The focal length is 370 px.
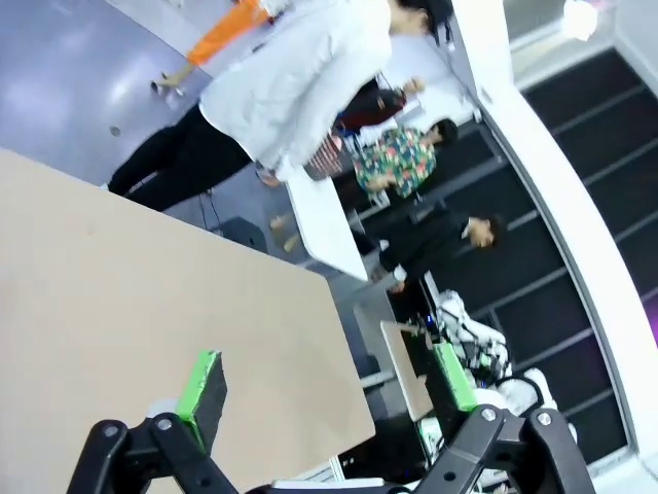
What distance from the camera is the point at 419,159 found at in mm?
2721

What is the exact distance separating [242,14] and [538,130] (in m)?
4.025

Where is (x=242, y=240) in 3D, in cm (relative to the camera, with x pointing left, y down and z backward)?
(44.3, -6.9, -190.4)

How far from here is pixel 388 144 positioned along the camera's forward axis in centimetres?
280.9

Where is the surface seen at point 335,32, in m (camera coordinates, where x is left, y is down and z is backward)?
(-0.025, -0.659, -0.977)

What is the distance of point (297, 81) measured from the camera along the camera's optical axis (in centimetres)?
107.6

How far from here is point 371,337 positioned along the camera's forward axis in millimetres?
3501

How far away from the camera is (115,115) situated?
1.936 metres

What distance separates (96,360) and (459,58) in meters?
5.115

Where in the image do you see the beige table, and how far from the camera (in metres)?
(124, 310), 0.556 metres

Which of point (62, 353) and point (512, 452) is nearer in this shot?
point (512, 452)

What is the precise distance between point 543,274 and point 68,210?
16.002ft

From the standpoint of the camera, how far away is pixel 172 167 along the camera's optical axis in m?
1.317

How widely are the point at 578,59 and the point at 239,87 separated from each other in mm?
5343

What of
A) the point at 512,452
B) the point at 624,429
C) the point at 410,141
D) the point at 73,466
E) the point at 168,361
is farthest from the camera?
the point at 624,429

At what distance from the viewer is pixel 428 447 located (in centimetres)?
188.5

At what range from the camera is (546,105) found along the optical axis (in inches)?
166.70

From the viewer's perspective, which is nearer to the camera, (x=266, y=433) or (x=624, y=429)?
(x=266, y=433)
